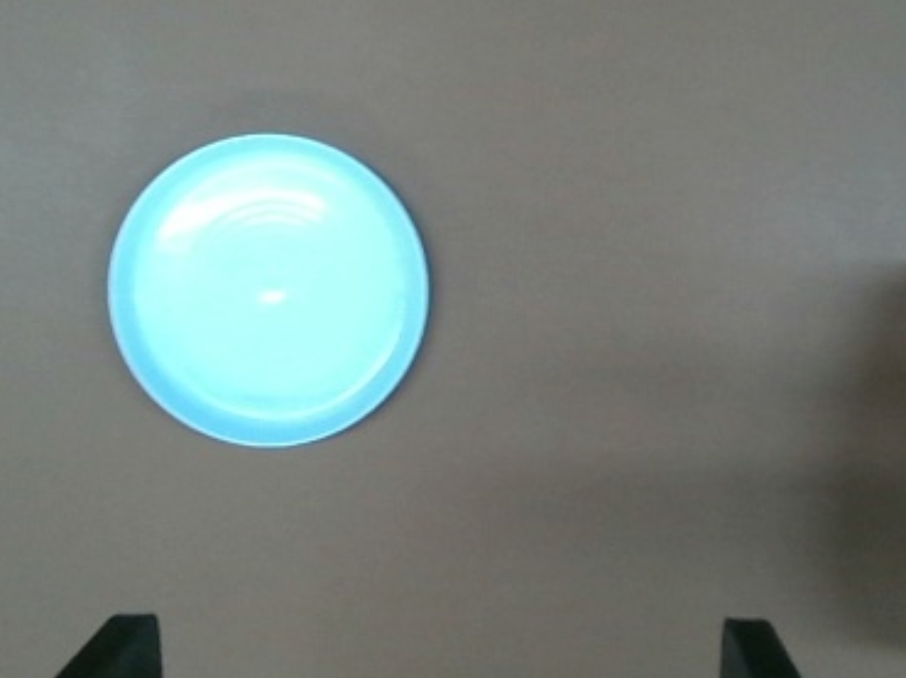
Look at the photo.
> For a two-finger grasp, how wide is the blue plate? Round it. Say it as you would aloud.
Nineteen centimetres
